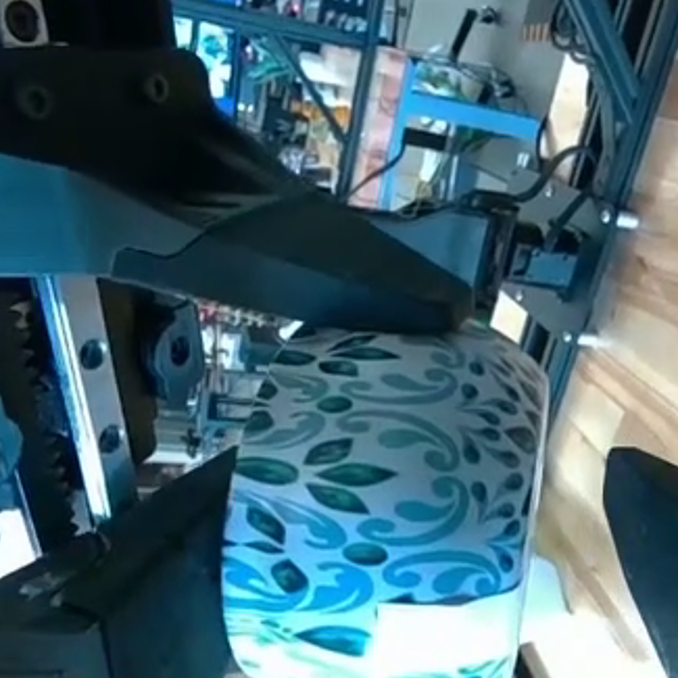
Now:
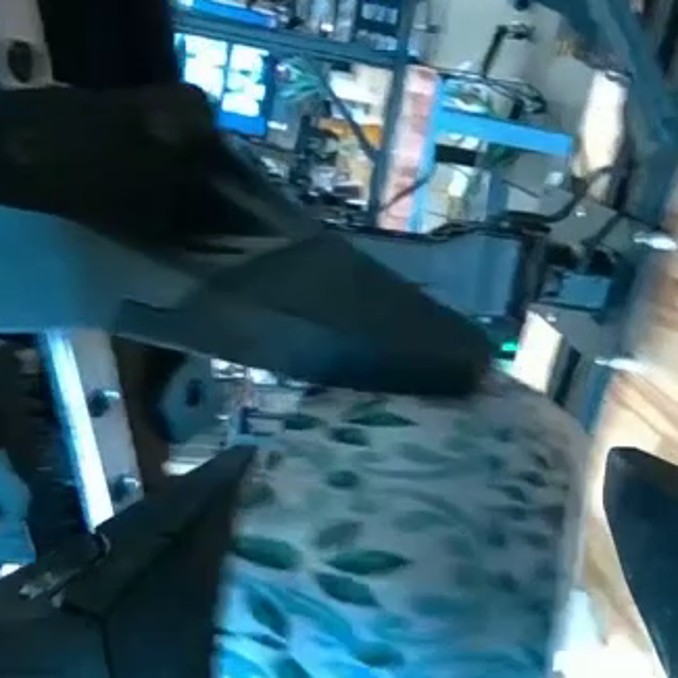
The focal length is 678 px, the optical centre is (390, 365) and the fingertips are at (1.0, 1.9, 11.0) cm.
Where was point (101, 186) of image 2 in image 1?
[107, 141]
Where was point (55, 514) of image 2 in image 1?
[46, 463]
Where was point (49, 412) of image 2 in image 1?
[43, 362]
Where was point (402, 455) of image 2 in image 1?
[387, 384]
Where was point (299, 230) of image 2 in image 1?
[289, 188]
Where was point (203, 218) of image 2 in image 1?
[195, 176]
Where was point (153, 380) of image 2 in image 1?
[141, 339]
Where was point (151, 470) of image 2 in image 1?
[138, 428]
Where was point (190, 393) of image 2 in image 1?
[178, 350]
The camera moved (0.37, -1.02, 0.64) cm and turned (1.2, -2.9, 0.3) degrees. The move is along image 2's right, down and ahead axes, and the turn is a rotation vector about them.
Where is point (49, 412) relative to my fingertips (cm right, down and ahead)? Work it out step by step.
In image 1: (43, 362)
Lens distortion: small
With the camera's turn undone = (43, 362) rotated by (-1.2, 2.9, -0.3) degrees = (85, 378)
Parallax in x = 85 - 49 = 36 px
Pixels from centre = 85 - 390 = -305 px
Depth = (focal length × move right - pixels from centre × move ahead) / parallax = (678 × 0.37 - (-305) × 0.64) / 36 = (250.86 - (-195.2)) / 36 = 446.06 / 36 = 12.4 cm
Right of the camera = (x - centre x) × depth / focal length = (49 - 390) × 12.4 / 678 = -6.2 cm
Down from the camera = (y - centre y) × depth / focal length = (412 - 365) × 12.4 / 678 = 0.9 cm
From the fingertips = (right, down, depth) - fingertips = (-6.2, 0.9, 12.4) - (1.0, 1.9, 11.0) = (-7.2, -1.0, 1.4) cm
Between the fingers? no
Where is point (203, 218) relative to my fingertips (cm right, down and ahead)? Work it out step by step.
In image 1: (195, 176)
Lens distortion: small
With the camera's turn undone = (195, 176) rotated by (-1.2, 2.9, -0.3) degrees = (232, 194)
Parallax in x = 232 - 203 = 29 px
Pixels from centre = 232 - 390 = -158 px
Depth = (focal length × move right - pixels from centre × move ahead) / parallax = (678 × 0.37 - (-158) × 0.64) / 29 = (250.86 - (-101.12)) / 29 = 351.98 / 29 = 12.1 cm
Right of the camera = (x - centre x) × depth / focal length = (203 - 390) × 12.1 / 678 = -3.3 cm
Down from the camera = (y - centre y) × depth / focal length = (218 - 365) × 12.1 / 678 = -2.6 cm
From the fingertips = (right, down, depth) - fingertips = (-3.3, -2.6, 12.1) - (1.0, 1.9, 11.0) = (-4.3, -4.5, 1.1) cm
Between the fingers? no
